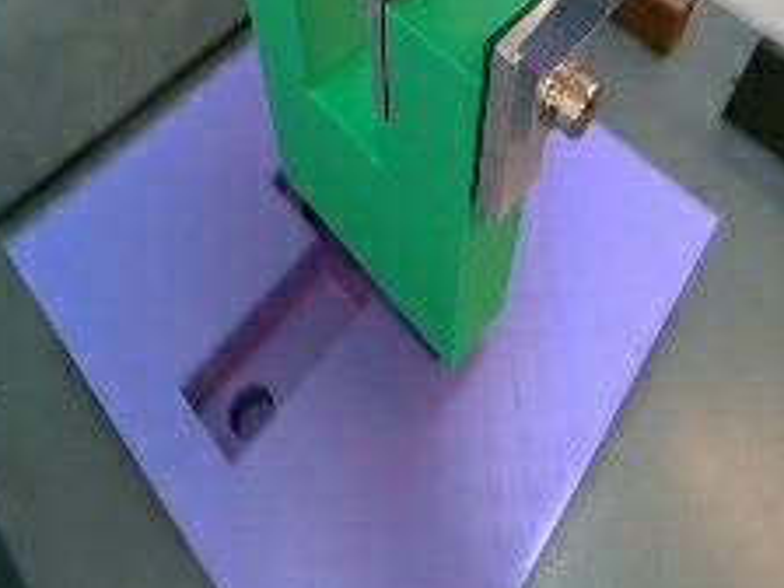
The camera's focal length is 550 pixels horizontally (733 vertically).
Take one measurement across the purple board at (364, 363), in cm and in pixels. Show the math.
True span ≈ 24.1 cm
Edges: (65, 201), (578, 480)
Apparent span = √((578 - 65)² + (480 - 201)²) = 584 px
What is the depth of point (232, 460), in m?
0.204
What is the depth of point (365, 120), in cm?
18.0
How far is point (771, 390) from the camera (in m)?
0.278
